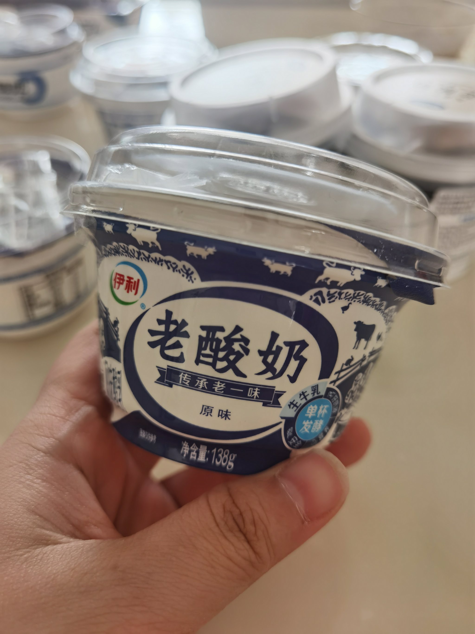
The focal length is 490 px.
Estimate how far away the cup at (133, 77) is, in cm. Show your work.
Edge pixels: (81, 53), (214, 52)
Physical span ≈ 8.4 cm
Span in pixels = √((214 − 81)² + (53 − 52)²) = 133 px
Distance = focal length × physical span ÷ span in pixels = 490 × 8.4 ÷ 133 = 30.9 cm
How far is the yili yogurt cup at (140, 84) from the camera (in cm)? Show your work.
Edge pixels: (81, 55), (213, 54)
Physical span ≈ 8.3 cm
Span in pixels = √((213 − 81)² + (55 − 54)²) = 132 px
Distance = focal length × physical span ÷ span in pixels = 490 × 8.3 ÷ 132 = 30.8 cm
